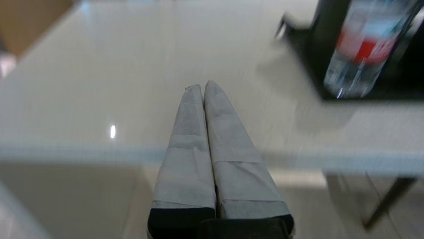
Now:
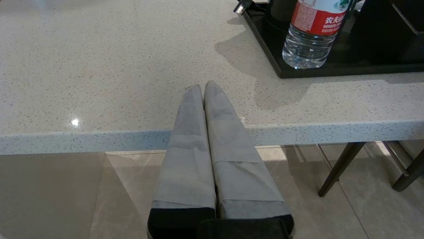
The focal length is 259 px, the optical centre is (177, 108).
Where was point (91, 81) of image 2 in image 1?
[134, 98]
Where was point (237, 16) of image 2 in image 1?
[278, 38]
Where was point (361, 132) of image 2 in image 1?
[414, 162]
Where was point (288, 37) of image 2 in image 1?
[332, 60]
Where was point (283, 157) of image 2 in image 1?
[323, 185]
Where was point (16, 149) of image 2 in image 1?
[64, 158]
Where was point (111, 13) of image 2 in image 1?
[155, 34]
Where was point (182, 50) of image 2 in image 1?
[222, 71]
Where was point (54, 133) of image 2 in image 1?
[98, 145]
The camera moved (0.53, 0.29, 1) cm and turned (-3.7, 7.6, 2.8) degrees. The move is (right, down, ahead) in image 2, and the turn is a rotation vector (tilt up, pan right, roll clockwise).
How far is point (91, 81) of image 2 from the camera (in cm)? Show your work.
In image 1: (134, 98)
Lens distortion: small
Without the rotation = (134, 98) rotated by (3.7, -7.6, -2.8) degrees = (97, 84)
Parallax in x = 97 - 91 = 6 px, too small to triangulate
Depth ≈ 37.7 cm
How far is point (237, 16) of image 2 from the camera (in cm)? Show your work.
In image 1: (278, 38)
Lens distortion: small
Without the rotation = (278, 38) rotated by (3.7, -7.6, -2.8) degrees = (238, 19)
Parallax in y = 19 - 16 = 3 px, too small to triangulate
Depth ≈ 52.6 cm
